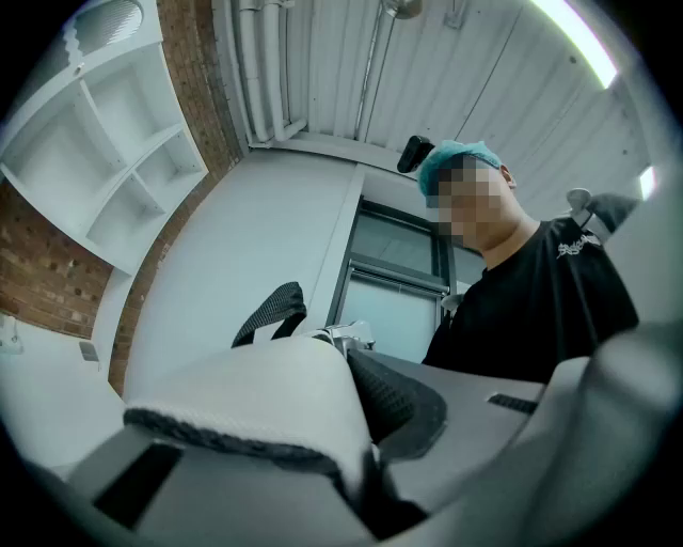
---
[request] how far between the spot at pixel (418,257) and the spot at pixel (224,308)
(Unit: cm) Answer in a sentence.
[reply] distance from the spot at pixel (418,257) to the spot at pixel (224,308) is roughly 163.2 cm
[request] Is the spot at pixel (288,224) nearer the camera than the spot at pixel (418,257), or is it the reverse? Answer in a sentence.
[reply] Of the spot at pixel (288,224) and the spot at pixel (418,257), the lower depth value goes to the spot at pixel (288,224).
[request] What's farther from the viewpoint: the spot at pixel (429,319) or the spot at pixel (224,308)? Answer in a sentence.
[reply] For the spot at pixel (429,319) versus the spot at pixel (224,308), the deeper object is the spot at pixel (429,319).
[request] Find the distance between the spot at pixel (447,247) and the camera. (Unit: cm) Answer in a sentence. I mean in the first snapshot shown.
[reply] The range from the camera to the spot at pixel (447,247) is 140.2 cm.
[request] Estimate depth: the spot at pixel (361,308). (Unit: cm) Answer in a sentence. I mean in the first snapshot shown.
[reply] Measured from the camera, the spot at pixel (361,308) is 111.8 cm away.
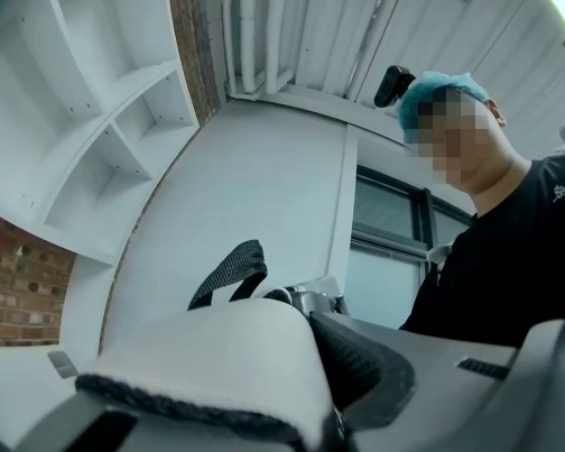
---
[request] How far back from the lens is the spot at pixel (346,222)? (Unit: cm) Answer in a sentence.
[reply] The spot at pixel (346,222) is at a depth of 89.4 cm.
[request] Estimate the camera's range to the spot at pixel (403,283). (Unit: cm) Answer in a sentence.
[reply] In camera coordinates, the spot at pixel (403,283) has a depth of 108.6 cm.
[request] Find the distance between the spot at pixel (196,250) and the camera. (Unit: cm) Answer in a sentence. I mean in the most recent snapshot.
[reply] The z-distance from the camera to the spot at pixel (196,250) is 79.2 cm.
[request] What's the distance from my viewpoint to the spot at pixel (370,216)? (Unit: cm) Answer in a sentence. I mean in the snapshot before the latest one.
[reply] The spot at pixel (370,216) appears at a camera distance of 162.6 cm.
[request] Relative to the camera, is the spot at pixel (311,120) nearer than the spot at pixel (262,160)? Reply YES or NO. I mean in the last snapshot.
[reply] NO
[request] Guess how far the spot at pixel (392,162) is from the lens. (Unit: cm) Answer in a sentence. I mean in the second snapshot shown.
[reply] The distance between the lens and the spot at pixel (392,162) is 137.4 cm.
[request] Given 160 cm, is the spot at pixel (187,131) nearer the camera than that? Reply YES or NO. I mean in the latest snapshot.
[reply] YES
